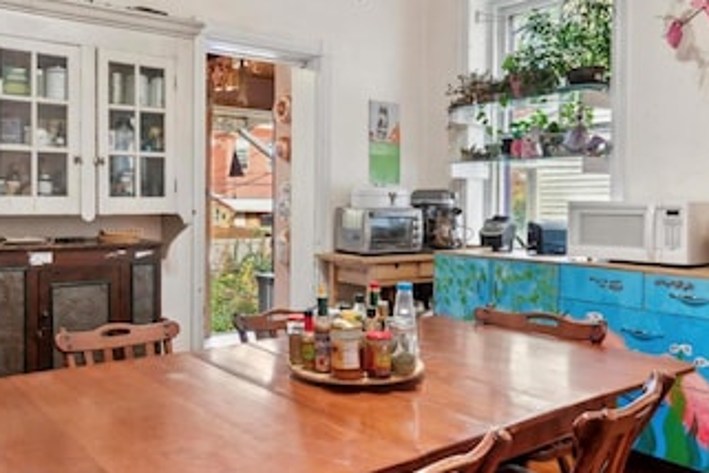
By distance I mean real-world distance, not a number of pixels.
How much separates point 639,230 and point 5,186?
287 cm

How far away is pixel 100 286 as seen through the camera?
291cm

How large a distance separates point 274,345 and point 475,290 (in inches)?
74.3

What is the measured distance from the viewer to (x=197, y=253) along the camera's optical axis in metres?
3.60

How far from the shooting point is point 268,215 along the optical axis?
5.31 m

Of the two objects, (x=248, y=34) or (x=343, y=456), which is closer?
(x=343, y=456)

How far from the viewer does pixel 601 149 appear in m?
3.89

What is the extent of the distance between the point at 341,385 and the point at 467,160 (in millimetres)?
2995

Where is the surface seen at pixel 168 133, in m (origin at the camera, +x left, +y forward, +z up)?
(0.93, 3.24, 0.52)

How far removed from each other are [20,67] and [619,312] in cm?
291

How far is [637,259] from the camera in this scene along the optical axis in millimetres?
3304

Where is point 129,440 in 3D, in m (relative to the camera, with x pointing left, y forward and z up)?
(0.46, 1.34, -0.41)

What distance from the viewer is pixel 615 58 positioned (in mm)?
3841

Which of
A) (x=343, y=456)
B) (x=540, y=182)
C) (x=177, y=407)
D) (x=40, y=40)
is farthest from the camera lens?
(x=540, y=182)

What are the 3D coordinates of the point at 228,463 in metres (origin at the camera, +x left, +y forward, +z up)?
(0.24, 1.26, -0.42)

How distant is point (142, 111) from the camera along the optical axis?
10.3 ft

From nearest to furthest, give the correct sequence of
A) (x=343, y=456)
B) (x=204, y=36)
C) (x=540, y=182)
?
(x=343, y=456) → (x=204, y=36) → (x=540, y=182)

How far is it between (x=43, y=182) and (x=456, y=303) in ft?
7.70

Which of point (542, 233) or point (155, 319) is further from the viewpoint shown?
point (542, 233)

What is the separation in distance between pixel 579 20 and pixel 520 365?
2.61 metres

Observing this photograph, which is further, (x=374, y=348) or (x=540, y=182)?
(x=540, y=182)

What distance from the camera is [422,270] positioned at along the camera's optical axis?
4286 mm

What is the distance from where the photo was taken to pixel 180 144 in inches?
129
